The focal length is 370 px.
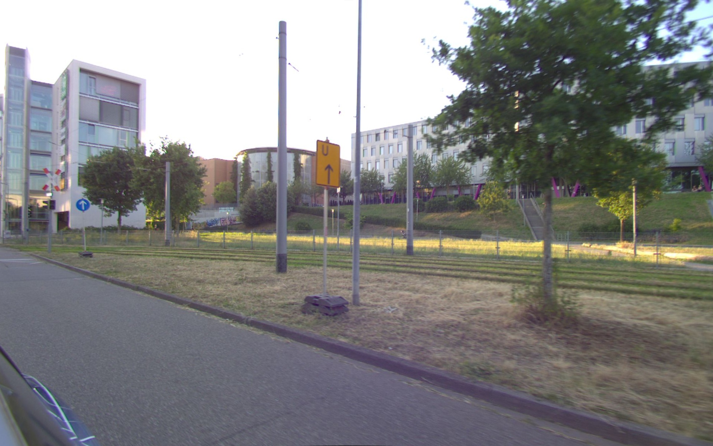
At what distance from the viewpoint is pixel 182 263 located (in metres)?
14.6

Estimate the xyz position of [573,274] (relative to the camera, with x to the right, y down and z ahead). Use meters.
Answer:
(6.36, 1.46, 10.58)

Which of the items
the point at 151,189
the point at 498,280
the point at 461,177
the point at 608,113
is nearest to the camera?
the point at 608,113

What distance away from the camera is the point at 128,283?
32.3 ft

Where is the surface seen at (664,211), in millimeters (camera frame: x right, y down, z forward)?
(37990, -1191, 44897)

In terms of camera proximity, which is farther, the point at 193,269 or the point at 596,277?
the point at 193,269

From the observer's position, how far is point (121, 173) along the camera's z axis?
43.6 metres

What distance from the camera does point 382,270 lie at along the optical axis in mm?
11582

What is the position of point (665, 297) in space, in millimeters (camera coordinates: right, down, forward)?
(5816, 1354, 6851)

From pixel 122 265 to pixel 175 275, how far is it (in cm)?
501

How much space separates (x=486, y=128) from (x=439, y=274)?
5848 mm

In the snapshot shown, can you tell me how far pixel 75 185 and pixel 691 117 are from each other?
64.5 m

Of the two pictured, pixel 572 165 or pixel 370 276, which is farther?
pixel 370 276

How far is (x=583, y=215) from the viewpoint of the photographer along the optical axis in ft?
163

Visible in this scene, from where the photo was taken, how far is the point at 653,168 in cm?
512

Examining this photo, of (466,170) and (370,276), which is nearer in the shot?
(370,276)

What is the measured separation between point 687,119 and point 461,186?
73208 millimetres

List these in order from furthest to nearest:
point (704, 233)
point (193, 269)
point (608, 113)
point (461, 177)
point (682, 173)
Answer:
point (461, 177) > point (704, 233) > point (193, 269) > point (682, 173) > point (608, 113)

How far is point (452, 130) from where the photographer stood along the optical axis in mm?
5310

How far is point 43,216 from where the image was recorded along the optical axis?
60.5m

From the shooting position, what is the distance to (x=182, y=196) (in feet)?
115

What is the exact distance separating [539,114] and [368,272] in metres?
7.44

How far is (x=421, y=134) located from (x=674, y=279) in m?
8.31
